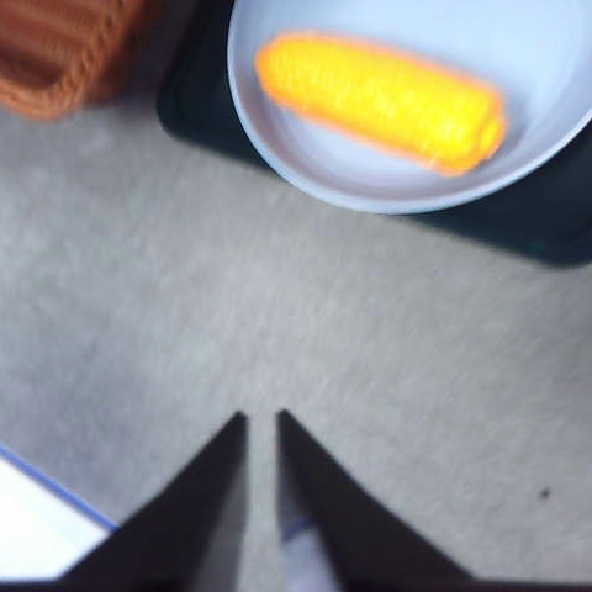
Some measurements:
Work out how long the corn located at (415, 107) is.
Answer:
Looks like 130 mm.
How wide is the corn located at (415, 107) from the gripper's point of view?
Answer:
It measures about 43 mm.
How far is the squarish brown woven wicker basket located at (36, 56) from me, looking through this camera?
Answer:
Estimated at 387 mm.
